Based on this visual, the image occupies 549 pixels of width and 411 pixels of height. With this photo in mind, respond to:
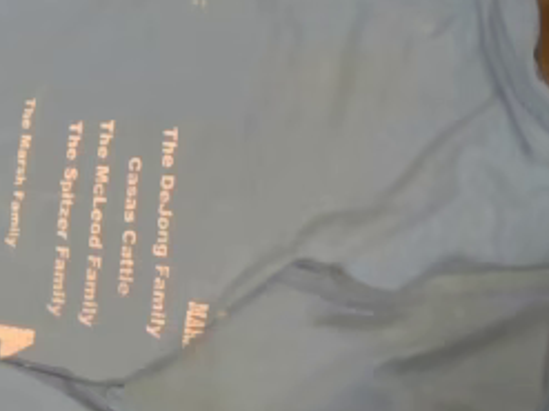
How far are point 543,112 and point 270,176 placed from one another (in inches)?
5.32

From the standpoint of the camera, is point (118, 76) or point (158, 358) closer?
point (158, 358)

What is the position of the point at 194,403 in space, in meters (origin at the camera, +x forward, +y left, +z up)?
(0.370, 0.042, -0.103)

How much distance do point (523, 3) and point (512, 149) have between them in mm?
72

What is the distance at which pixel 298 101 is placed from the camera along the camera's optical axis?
0.380m

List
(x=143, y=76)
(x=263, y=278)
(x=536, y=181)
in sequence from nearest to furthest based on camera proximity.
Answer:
1. (x=536, y=181)
2. (x=263, y=278)
3. (x=143, y=76)

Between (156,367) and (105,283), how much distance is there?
55 mm

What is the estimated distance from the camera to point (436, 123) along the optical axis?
0.362 meters

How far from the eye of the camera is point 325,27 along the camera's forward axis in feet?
1.252

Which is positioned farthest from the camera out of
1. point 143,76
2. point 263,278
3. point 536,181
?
point 143,76

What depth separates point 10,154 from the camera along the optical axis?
415 millimetres

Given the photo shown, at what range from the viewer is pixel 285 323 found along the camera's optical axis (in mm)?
365

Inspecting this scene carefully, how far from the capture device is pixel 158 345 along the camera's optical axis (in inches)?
14.91

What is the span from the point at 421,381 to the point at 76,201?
208mm

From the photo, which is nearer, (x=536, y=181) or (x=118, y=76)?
(x=536, y=181)

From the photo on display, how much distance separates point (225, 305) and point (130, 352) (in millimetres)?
59

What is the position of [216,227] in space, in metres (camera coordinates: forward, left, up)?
(0.380, 0.031, -0.012)

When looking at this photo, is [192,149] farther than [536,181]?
Yes

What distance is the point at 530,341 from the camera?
33.9 centimetres

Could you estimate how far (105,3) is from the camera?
41.4cm

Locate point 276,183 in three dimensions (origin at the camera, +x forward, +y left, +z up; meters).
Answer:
(0.376, 0.000, 0.011)

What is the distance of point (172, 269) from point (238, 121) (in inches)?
3.42

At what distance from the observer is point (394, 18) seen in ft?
1.228
